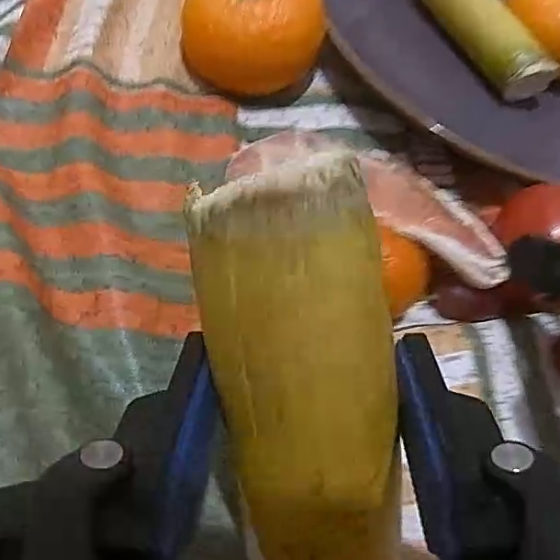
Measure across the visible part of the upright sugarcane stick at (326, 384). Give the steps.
Real size ≈ 3.2 cm
Opposite edges: (220, 400), (396, 375)
Apparent size = √((396 − 220)² + (400 − 375)²) = 178 px
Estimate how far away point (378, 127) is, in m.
0.250
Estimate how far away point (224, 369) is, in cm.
9.7
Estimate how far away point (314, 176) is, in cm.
8.9
